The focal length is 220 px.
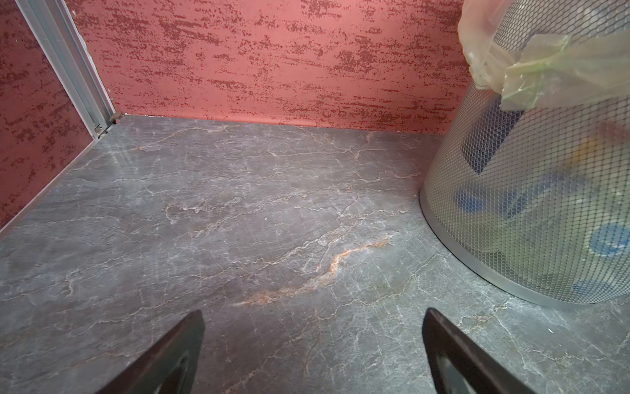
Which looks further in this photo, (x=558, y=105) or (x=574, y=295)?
(x=574, y=295)

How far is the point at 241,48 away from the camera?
0.352 metres

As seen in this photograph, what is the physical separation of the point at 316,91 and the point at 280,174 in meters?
0.188

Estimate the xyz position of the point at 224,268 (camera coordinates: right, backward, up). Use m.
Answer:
(-0.083, -0.208, -0.064)

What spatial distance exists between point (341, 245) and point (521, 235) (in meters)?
0.164

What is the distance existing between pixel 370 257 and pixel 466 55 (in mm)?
189

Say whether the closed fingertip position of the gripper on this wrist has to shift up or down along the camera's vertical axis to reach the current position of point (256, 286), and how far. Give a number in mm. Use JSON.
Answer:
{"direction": "down", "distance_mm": 26}

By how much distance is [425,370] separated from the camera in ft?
0.565

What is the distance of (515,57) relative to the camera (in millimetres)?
160

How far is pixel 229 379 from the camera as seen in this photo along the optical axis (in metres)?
0.153

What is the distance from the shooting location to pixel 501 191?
0.201 metres

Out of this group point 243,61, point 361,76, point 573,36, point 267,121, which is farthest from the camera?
point 267,121

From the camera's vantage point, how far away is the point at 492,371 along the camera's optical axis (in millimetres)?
62

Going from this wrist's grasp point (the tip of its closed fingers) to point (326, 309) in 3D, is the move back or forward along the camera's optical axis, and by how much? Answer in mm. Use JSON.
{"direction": "forward", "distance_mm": 100}

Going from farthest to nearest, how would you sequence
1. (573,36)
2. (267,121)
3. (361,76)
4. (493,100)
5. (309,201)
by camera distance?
1. (267,121)
2. (361,76)
3. (309,201)
4. (493,100)
5. (573,36)

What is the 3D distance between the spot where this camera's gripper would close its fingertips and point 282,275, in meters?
0.121

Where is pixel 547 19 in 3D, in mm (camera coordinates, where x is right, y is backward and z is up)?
(156, -147, 110)

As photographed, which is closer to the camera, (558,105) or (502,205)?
(558,105)

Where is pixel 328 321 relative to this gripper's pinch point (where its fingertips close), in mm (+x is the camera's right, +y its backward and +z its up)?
(14, -94, -49)

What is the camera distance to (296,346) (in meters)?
0.172

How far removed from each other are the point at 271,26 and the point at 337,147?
0.654 ft

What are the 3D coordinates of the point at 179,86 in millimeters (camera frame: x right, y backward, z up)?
(-228, -379, 174)

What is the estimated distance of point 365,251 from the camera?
0.242 m

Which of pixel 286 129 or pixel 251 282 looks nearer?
pixel 251 282

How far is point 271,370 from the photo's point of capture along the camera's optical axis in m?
0.160

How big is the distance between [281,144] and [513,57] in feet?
0.935

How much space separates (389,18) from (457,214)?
30.1 cm
